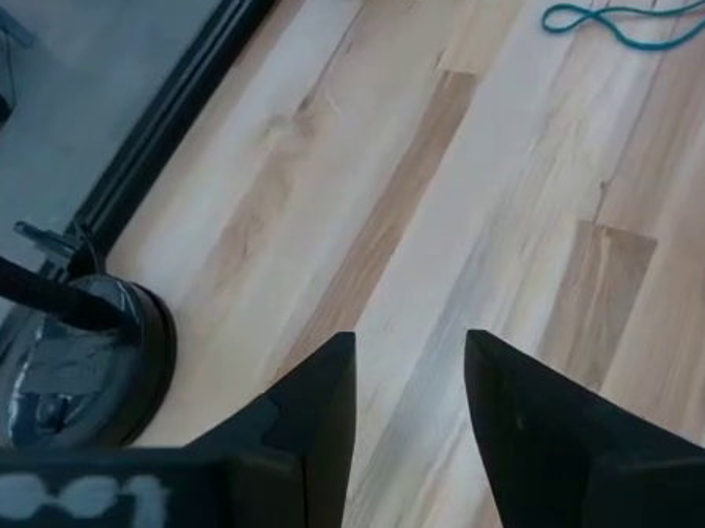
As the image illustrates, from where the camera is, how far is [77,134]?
213.3cm

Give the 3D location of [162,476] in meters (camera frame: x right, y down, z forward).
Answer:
(-0.013, 0.015, 0.035)

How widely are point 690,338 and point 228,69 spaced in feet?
1.298

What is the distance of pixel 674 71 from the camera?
0.285m

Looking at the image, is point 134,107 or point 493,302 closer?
point 493,302

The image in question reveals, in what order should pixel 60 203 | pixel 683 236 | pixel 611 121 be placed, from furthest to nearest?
pixel 60 203
pixel 611 121
pixel 683 236

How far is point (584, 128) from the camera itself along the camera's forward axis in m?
0.293

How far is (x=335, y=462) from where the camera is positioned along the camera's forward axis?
7.8 centimetres

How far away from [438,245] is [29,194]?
225.6cm

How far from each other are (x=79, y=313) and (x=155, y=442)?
9.7 centimetres

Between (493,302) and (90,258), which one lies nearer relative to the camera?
(493,302)

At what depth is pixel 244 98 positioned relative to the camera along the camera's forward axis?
0.420 m

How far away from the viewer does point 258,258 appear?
344 mm

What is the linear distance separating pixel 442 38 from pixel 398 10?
54mm

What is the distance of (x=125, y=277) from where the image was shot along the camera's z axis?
0.384 metres

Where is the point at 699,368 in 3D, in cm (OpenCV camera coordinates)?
(15.6, 4.7, 22.2)

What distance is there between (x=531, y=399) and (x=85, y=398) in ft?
1.015

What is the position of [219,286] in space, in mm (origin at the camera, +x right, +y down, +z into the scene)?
(-89, 15, 347)

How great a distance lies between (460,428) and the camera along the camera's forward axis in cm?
25.0

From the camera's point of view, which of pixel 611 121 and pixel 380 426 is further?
pixel 611 121

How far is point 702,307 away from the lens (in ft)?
0.758

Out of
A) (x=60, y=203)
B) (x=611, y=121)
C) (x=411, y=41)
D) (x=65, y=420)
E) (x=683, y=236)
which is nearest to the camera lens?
(x=683, y=236)

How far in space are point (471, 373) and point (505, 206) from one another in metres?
0.209
